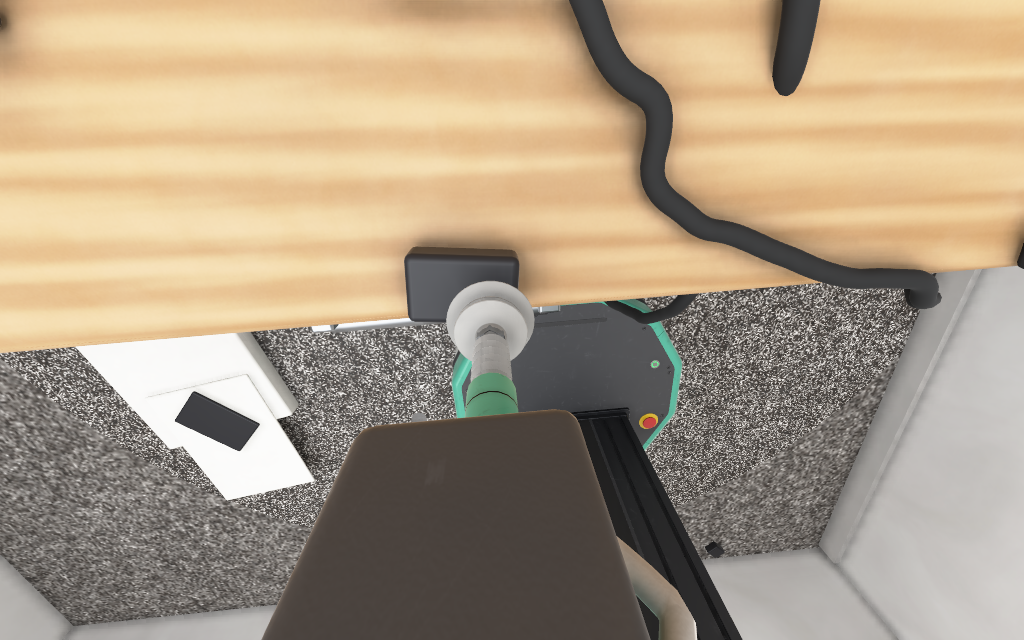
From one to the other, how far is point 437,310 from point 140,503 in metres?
1.720

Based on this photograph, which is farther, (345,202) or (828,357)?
(828,357)

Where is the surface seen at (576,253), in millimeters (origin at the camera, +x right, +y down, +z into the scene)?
(43, -45, 250)

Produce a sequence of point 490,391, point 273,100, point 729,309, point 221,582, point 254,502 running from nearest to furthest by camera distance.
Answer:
point 490,391
point 273,100
point 729,309
point 254,502
point 221,582

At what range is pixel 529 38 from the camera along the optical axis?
19.9cm

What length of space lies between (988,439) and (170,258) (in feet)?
5.715

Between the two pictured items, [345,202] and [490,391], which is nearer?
[490,391]

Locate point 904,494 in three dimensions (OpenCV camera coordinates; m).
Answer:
(1.315, 0.585, 1.246)

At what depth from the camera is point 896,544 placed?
4.221ft

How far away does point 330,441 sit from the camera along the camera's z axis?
1.206 meters

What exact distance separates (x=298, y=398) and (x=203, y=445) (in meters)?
0.301

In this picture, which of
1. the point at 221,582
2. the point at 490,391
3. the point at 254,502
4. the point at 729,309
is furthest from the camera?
the point at 221,582

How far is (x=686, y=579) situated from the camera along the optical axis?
21.90 inches

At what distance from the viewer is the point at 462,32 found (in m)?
0.196

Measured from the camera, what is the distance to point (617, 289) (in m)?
0.263

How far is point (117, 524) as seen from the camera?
1.302 m

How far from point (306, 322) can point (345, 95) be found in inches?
5.78

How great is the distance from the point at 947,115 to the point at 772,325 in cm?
104.6

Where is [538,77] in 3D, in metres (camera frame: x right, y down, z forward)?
(0.015, -0.135, 0.206)

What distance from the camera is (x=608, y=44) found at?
183mm

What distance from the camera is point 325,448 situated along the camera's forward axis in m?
1.217

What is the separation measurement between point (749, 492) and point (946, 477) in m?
0.538

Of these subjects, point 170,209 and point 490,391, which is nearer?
point 490,391
